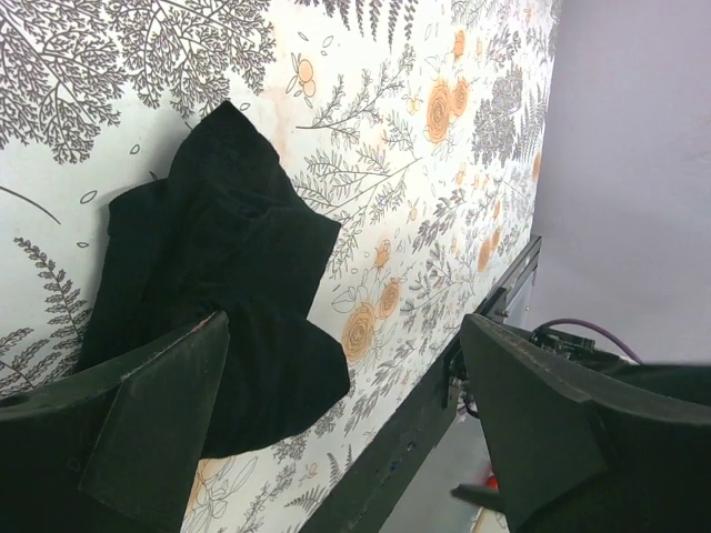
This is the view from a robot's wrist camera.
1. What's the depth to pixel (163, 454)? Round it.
4 inches
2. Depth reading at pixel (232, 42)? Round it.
6 inches
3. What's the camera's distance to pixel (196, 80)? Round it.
6 inches
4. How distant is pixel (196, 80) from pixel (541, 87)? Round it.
21 inches
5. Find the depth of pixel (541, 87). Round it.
22 inches
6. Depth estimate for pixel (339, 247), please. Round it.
10 inches
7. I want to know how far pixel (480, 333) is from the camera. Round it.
5 inches
